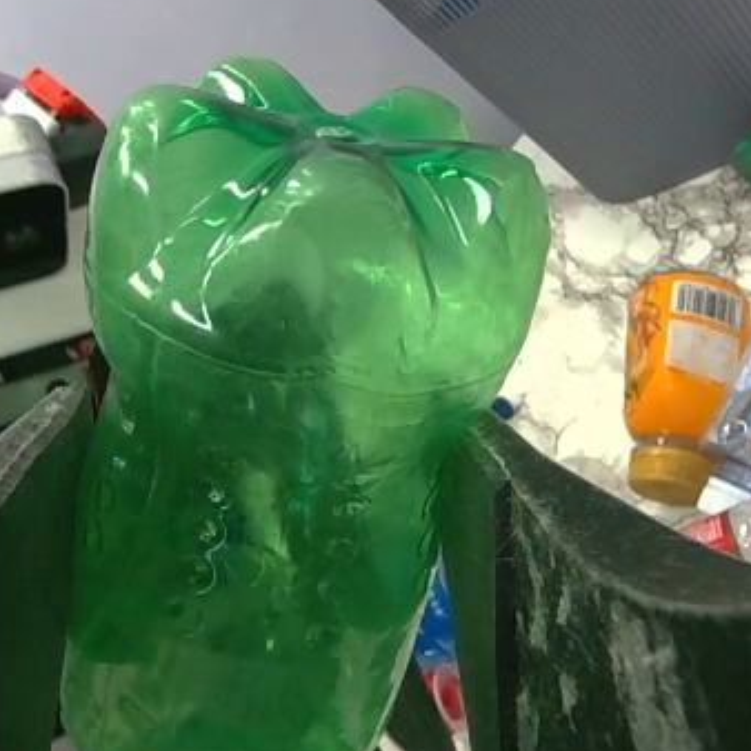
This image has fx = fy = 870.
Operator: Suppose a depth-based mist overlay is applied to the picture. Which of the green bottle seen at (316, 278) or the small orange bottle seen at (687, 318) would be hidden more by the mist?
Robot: The small orange bottle.
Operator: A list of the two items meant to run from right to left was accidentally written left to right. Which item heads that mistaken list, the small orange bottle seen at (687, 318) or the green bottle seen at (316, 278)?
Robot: The green bottle.
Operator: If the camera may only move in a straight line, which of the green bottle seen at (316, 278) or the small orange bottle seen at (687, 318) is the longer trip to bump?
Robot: The small orange bottle.
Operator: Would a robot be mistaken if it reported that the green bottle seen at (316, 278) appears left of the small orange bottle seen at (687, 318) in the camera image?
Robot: No.
